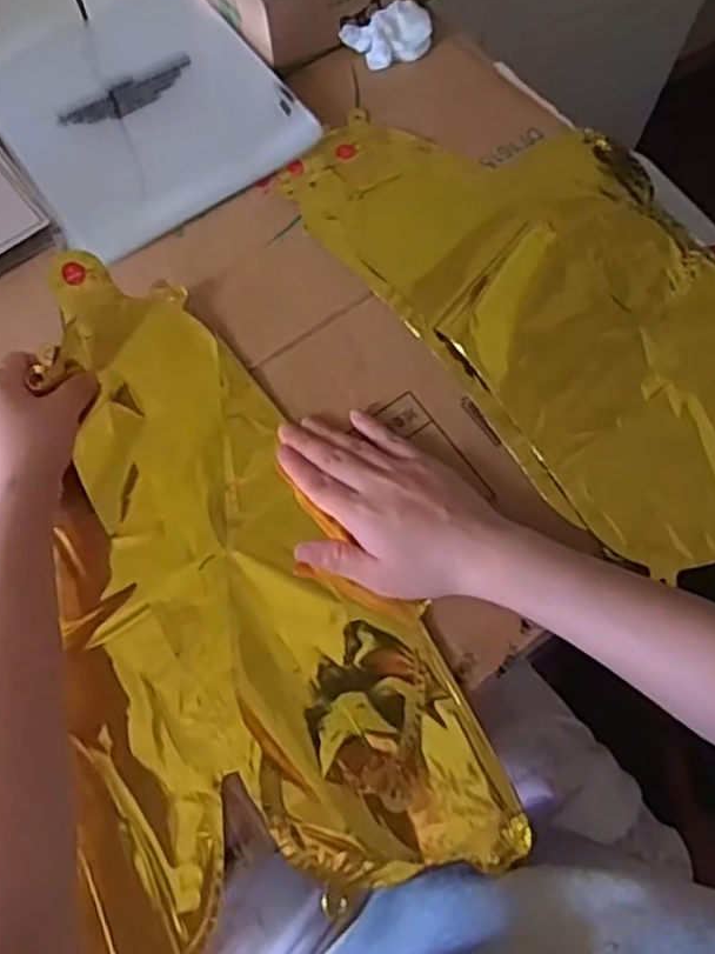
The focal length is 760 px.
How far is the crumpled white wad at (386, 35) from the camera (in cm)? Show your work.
Opposite edges: (345, 46), (430, 13)
Actual span ~ 7.4 cm
Apparent span = sqrt((430 - 345)**2 + (46 - 13)**2) = 91 px
Distance = focal length * actual span / apparent span = 760 * 7.4 / 91 = 61.8 cm
